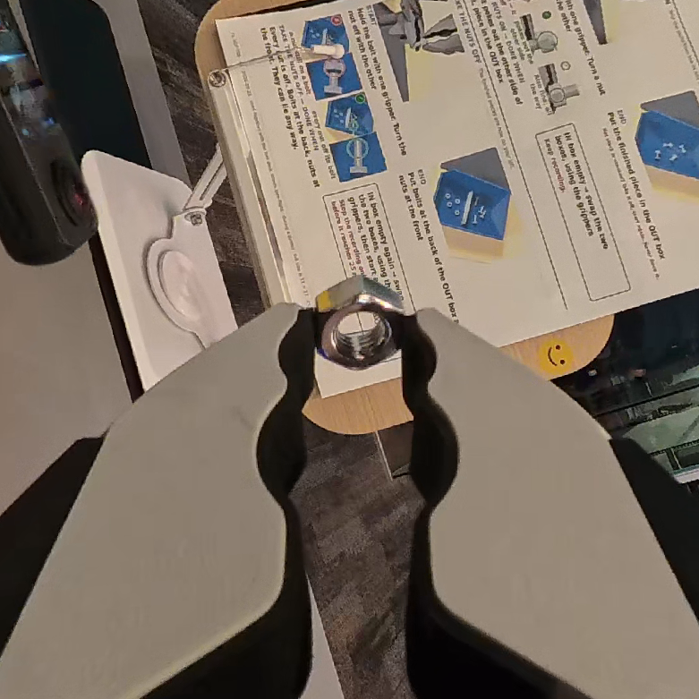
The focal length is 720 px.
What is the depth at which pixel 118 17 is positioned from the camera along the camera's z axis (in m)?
0.703

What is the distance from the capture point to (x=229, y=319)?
2.274 ft

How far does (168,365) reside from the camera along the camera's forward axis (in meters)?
0.584

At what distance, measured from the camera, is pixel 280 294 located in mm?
490

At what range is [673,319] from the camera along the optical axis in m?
3.892
